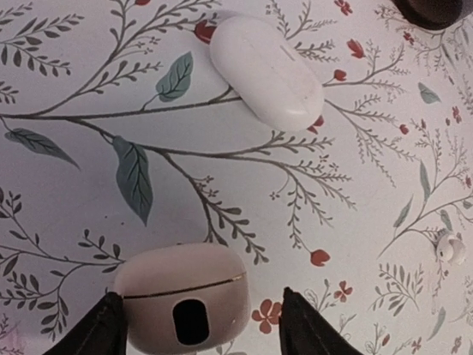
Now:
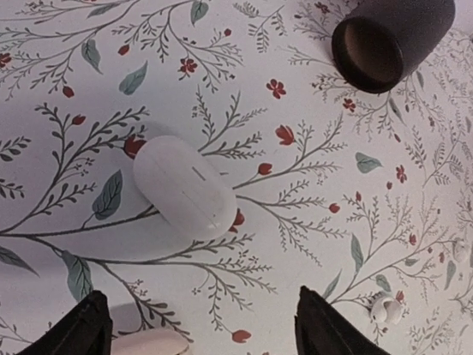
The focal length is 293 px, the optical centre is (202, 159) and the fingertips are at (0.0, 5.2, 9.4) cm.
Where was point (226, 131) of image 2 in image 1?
[301, 33]
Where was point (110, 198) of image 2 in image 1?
[178, 79]
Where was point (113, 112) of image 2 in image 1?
out of view
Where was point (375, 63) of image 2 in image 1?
[432, 4]
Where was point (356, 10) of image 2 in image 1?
out of view
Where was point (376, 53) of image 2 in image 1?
out of view
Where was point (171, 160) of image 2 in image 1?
[257, 35]
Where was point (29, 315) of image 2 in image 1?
[59, 220]
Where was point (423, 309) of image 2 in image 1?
out of view
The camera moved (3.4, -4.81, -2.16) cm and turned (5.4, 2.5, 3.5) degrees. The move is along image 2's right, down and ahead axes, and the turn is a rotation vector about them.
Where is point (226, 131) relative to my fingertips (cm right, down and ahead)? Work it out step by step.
Match in image 1: (301, 33)
Lens distortion: too large to triangulate
Estimated depth ≈ 19.7 cm
Right of the camera = (x − centre x) × depth / focal length = (226 − 202) × 19.7 / 293 = 1.6 cm
Down from the camera = (y − centre y) × depth / focal length = (131 − 159) × 19.7 / 293 = -1.9 cm
Offset = (right, down, depth) − fingertips = (1.6, -1.9, 19.7) − (0.0, 5.2, 9.4) = (1.6, -7.1, 10.3) cm
Would closing now pinch that exact spot? no
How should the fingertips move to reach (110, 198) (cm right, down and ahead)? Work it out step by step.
Match in image 1: (178, 79)
Lens distortion: small
Without the rotation = (178, 79) rotated by (-5.4, -2.5, -3.5) degrees = (162, 110)
Shift in y = 110 − 198 = -88 px
Pixels from centre = 110 − 159 = -49 px
Depth = (focal length × move down − pixels from centre × move ahead) / shift = (293 × (-4.81) − (-49) × (-2.16)) / (-88) = (-1409.33 − 105.84) / (-88) = -1515.17 / (-88) = 17.2 cm
Right of the camera ≈ -5.7 cm
Down from the camera ≈ 2.4 cm
Offset = (right, down, depth) − fingertips = (-5.7, 2.4, 17.2) − (0.0, 5.2, 9.4) = (-5.7, -2.8, 7.8) cm
Would closing now pinch that exact spot? no
